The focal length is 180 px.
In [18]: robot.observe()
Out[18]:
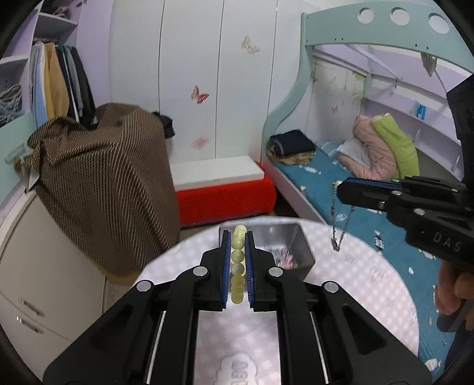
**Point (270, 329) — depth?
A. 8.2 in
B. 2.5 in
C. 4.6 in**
A

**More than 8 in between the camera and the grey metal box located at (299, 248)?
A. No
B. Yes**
B

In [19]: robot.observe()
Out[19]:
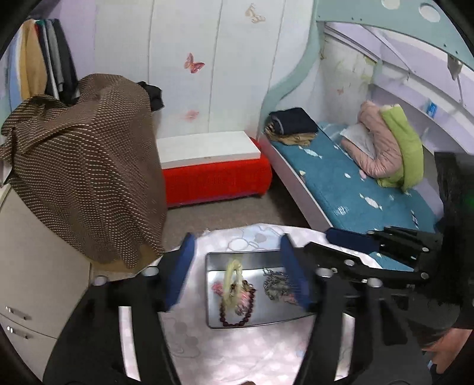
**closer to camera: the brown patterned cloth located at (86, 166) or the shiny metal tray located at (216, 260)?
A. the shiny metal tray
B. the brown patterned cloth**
A

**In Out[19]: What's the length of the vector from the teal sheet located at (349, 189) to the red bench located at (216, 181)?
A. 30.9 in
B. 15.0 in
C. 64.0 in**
A

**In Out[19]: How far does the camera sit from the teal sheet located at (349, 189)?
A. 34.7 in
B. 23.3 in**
A

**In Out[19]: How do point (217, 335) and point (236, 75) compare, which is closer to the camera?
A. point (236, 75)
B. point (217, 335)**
B

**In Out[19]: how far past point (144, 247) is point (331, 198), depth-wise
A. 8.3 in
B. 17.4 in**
A

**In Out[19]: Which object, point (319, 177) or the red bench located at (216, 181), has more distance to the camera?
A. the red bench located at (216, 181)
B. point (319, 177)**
A

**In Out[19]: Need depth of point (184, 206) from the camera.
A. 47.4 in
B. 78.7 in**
A

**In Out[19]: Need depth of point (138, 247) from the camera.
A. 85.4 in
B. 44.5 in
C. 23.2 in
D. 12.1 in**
C

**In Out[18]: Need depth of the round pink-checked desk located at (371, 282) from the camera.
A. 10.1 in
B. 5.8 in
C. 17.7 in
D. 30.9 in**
A

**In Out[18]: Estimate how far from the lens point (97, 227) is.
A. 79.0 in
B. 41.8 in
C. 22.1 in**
C

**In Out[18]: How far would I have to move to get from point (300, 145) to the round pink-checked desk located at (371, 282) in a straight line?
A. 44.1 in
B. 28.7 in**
A

